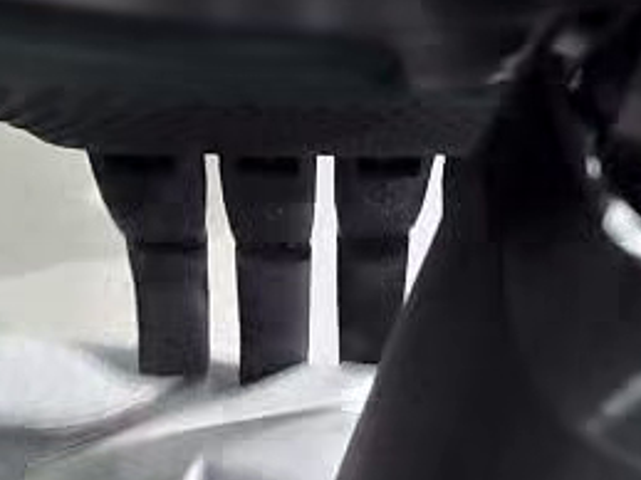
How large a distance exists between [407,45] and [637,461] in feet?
0.120

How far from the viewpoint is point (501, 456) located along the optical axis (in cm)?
6.3

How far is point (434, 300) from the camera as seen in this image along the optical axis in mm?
74

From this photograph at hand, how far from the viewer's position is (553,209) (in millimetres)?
59

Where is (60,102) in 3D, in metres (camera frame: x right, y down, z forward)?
(-0.025, -0.013, 0.075)

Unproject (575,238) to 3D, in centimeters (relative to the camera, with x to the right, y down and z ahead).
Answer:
(2.0, 0.0, 5.7)

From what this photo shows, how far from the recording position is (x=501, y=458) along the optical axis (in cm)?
6.3

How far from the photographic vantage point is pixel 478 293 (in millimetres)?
66

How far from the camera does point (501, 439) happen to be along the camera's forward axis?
0.063 meters

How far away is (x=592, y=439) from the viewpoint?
2.23 inches

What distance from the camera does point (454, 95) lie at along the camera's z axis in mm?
66

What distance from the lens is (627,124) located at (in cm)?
5.7

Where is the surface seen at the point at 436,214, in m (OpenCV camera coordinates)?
(0.023, -0.005, 0.143)
